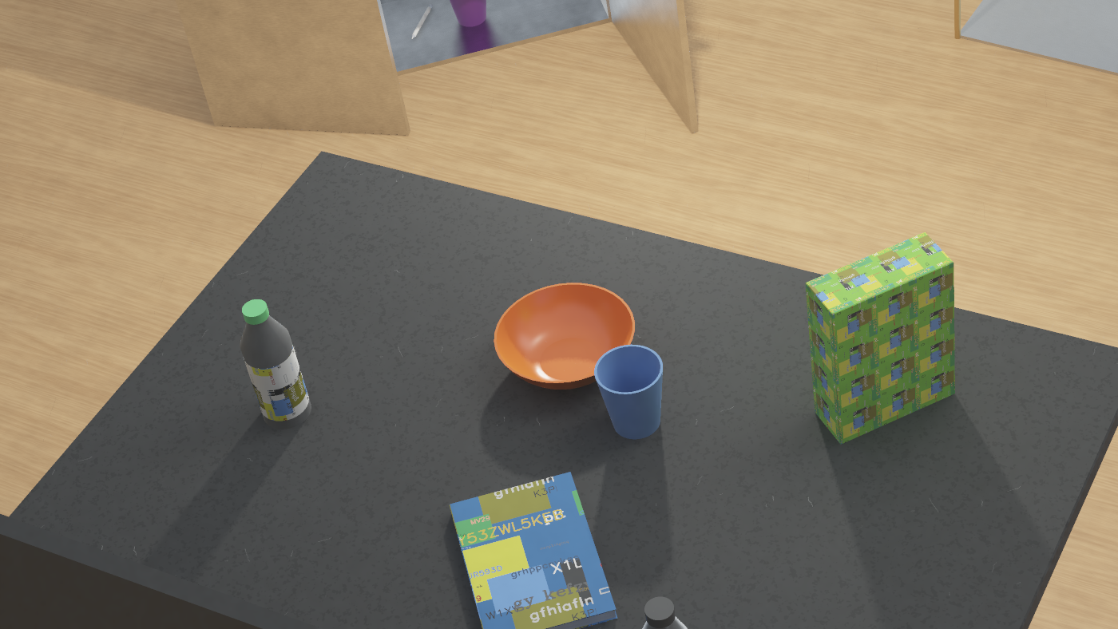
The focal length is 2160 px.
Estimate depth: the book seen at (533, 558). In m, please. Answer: 2.43
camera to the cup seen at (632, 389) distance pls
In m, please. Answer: 2.59
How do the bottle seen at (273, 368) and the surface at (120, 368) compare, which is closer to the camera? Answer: bottle seen at (273, 368)
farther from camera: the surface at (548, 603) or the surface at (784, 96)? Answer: surface at (784, 96)
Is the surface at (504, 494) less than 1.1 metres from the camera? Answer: No
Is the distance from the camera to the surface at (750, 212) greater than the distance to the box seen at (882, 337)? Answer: Yes
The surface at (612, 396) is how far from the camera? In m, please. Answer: 2.51
